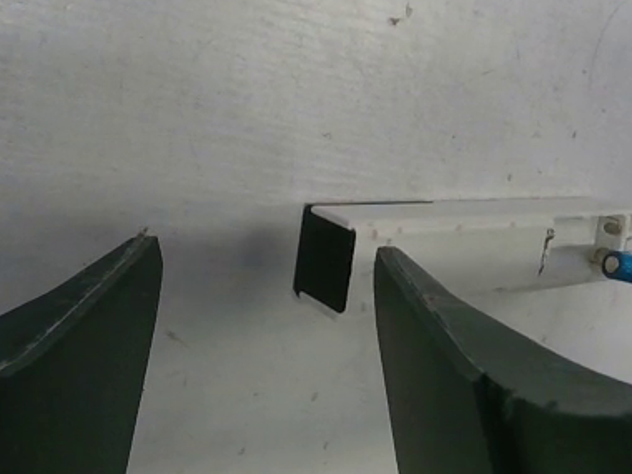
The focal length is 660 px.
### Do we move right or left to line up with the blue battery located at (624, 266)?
right

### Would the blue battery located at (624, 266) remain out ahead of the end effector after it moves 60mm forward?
no

